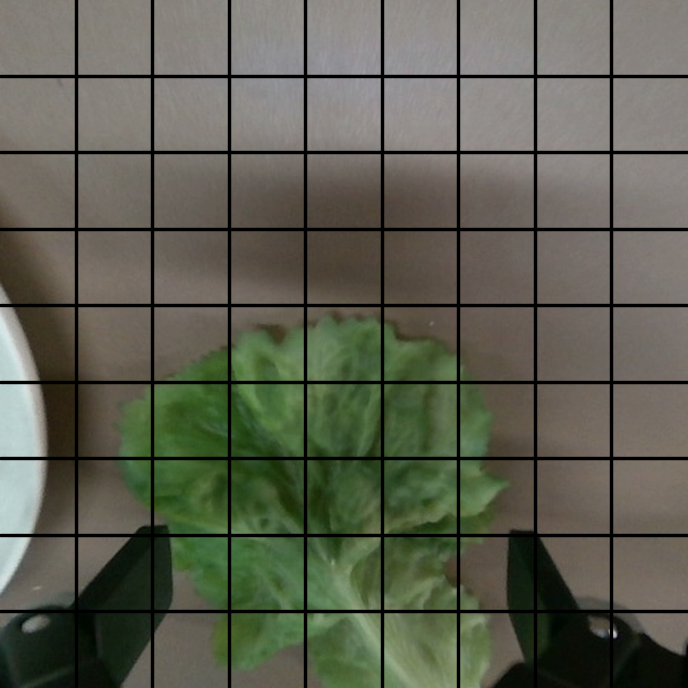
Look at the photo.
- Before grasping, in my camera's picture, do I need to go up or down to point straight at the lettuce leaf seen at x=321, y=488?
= up
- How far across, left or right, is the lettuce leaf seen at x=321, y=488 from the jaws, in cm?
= left: 0.8
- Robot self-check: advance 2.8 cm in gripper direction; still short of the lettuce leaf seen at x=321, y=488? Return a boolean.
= false
